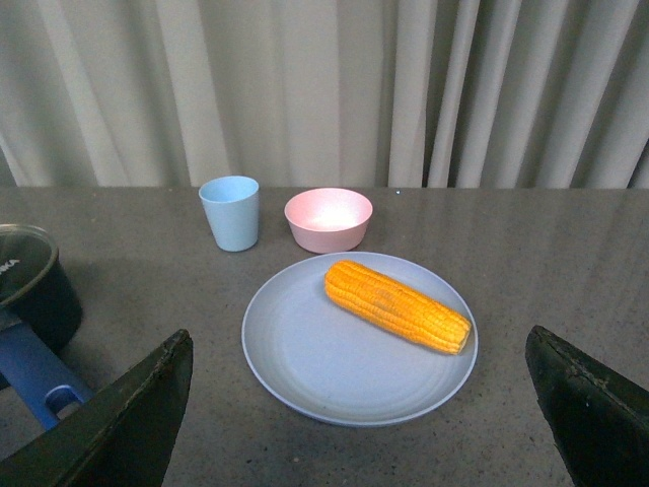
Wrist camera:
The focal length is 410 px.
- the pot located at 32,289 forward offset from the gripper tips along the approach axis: 8.7 inches
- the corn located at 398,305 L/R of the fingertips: right
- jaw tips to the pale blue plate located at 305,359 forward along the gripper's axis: 8.1 inches
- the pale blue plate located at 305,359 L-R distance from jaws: 1.1 inches left
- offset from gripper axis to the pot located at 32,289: 10.8 inches left, 5.8 inches down
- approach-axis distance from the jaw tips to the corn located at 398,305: 9.2 inches
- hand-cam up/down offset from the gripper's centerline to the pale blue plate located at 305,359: 8.5 inches down
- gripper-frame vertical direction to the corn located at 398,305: down
